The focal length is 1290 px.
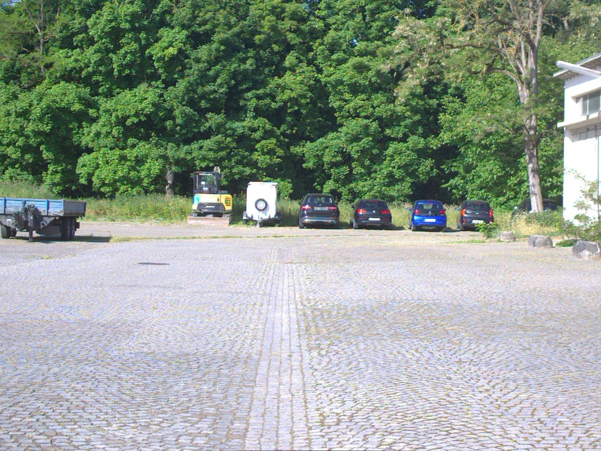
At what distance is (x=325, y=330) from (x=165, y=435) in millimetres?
6607

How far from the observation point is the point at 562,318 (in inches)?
623

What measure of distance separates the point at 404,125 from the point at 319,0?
30.5 ft

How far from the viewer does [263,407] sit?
9.59m

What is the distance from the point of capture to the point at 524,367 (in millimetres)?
11463

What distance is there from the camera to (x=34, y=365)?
11.3 metres

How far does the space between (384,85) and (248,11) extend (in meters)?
9.63

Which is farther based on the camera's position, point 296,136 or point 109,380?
point 296,136

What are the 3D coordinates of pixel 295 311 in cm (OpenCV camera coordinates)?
(-7, 117, 1760)

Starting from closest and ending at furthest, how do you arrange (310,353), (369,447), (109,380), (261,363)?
(369,447) < (109,380) < (261,363) < (310,353)

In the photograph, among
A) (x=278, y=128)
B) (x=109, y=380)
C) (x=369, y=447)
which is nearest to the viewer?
(x=369, y=447)

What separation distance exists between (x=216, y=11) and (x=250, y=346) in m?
60.3

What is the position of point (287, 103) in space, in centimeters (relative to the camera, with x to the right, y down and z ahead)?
(-72, -679, 7241)

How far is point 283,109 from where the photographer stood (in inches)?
2877

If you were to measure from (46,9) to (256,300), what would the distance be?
6131cm

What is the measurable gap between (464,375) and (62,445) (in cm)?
424

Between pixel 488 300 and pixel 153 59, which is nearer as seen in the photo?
pixel 488 300

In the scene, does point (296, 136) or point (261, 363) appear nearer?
point (261, 363)

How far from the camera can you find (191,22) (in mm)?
72214

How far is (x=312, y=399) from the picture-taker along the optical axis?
9.95m

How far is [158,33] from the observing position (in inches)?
2823

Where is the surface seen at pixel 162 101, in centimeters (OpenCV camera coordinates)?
(-752, -673, 7026)

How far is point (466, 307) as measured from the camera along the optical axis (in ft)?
57.2
